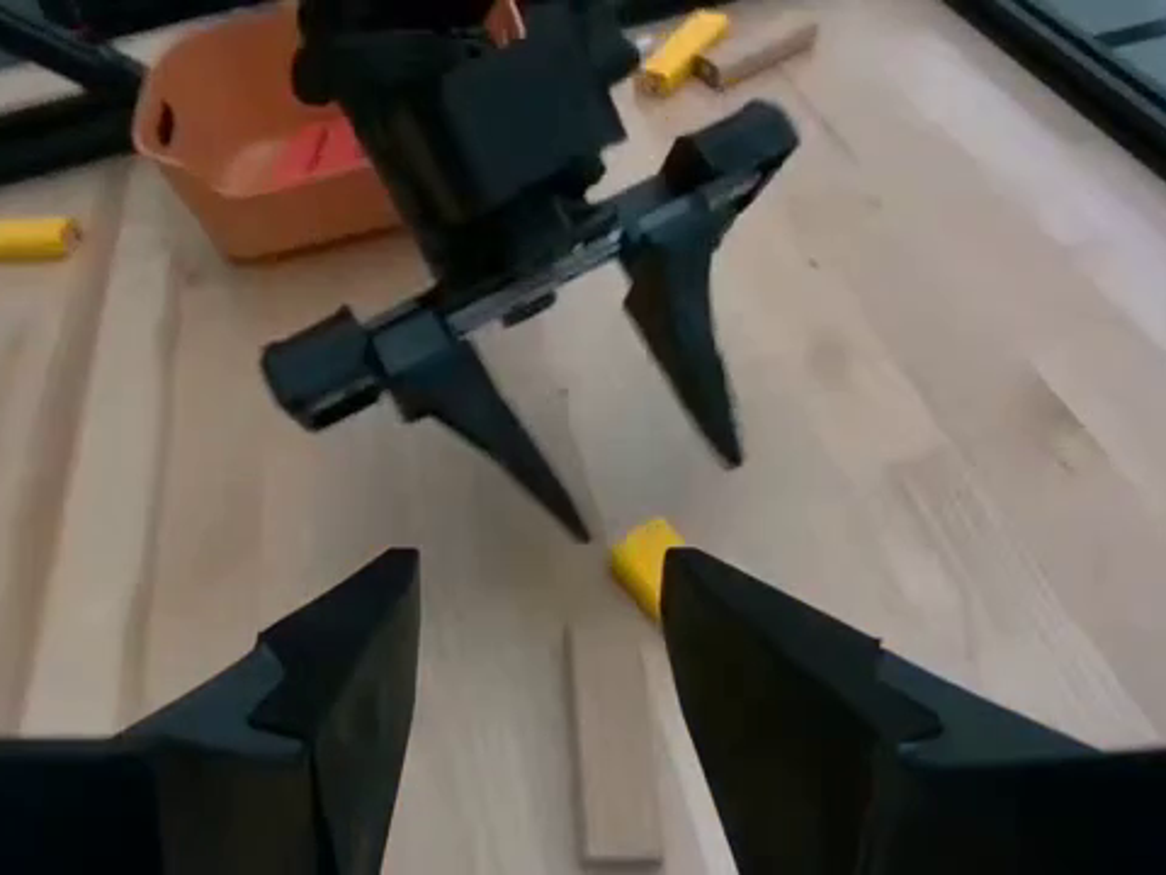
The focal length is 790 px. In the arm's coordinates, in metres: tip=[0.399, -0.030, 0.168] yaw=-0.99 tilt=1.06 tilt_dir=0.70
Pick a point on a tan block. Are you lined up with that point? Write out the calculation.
Tan block: at (613, 776)
Spot straight below the gripper: (626, 850)
Gap right in the picture ~ -0.001 m
Gap up in the picture ~ 0.020 m
Picture right, in the arm's axes = (cos(yaw), sin(yaw)) = (cos(-0.99), sin(-0.99)) = (0.549, -0.836)
Picture up, in the arm's axes = (-sin(yaw), cos(yaw)) = (0.836, 0.549)
Move = gap right * picture right + gap up * picture up = -0.001 * (0.549, -0.836) + 0.020 * (0.836, 0.549) = (0.016, 0.012) m
Target = tip + move = (0.399, -0.030) + (0.016, 0.012) = (0.415, -0.018) m
Distance to move = sqrt(0.016**2 + 0.012**2) = 0.02000 m
Lined up (within 0.02 m)? 0.02000 >= 0.02, so no
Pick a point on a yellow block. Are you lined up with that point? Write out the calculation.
Yellow block: at (644, 555)
Spot straight below the gripper: (626, 850)
Gap right in the picture ~ 0.018 m
Gap up in the picture ~ 0.093 m
Picture right, in the arm's axes = (cos(yaw), sin(yaw)) = (cos(-0.99), sin(-0.99)) = (0.549, -0.836)
Picture up, in the arm's axes = (-sin(yaw), cos(yaw)) = (0.836, 0.549)
Move = gap right * picture right + gap up * picture up = 0.018 * (0.549, -0.836) + 0.093 * (0.836, 0.549) = (0.088, 0.036) m
Target = tip + move = (0.399, -0.030) + (0.088, 0.036) = (0.487, 0.006) m
Distance to move = sqrt(0.088**2 + 0.036**2) = 0.095 m
Lined up (within 0.02 m)? 0.095 >= 0.02, so no
